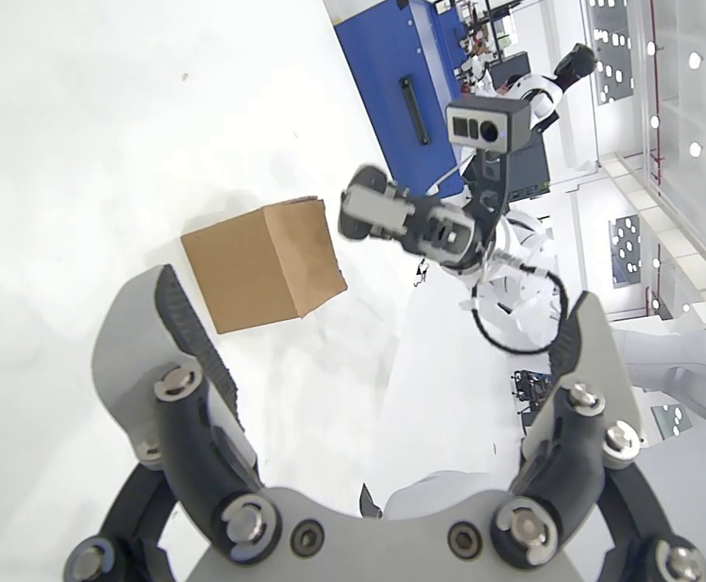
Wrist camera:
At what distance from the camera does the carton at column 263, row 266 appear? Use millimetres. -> About 264 millimetres
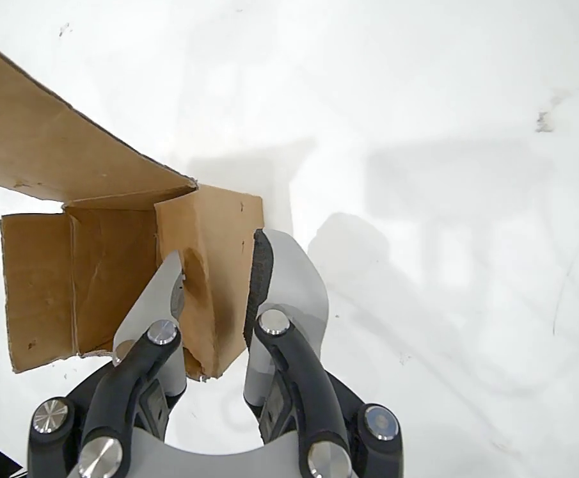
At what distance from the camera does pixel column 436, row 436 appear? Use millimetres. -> About 175 millimetres
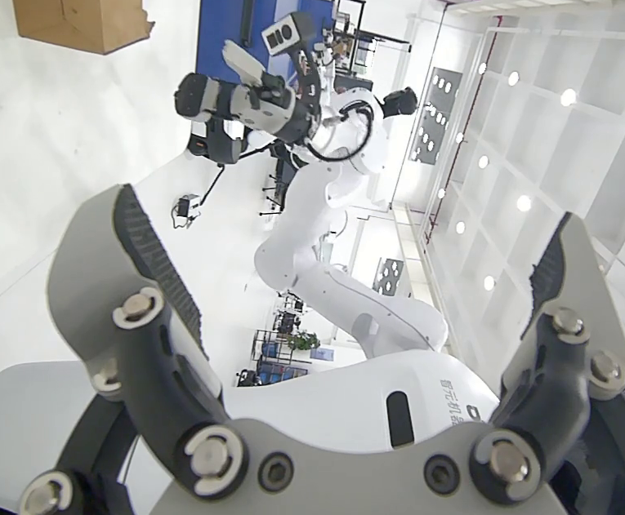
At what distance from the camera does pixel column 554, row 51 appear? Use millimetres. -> About 5347 millimetres
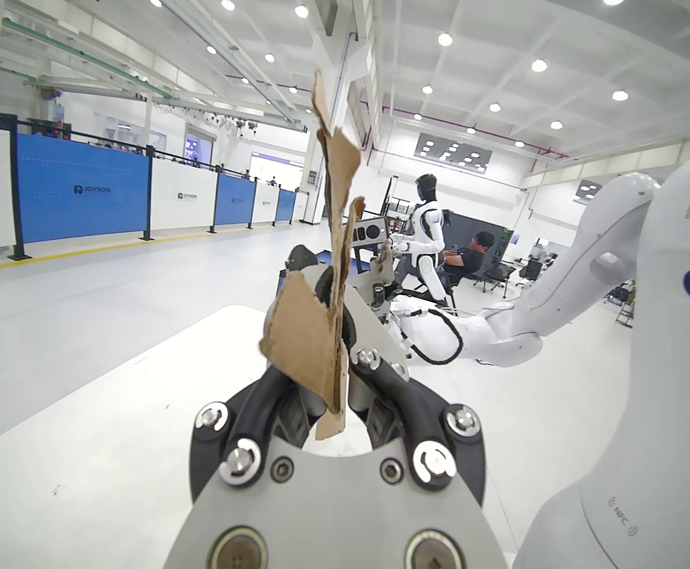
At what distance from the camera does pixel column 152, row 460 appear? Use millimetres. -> About 344 millimetres
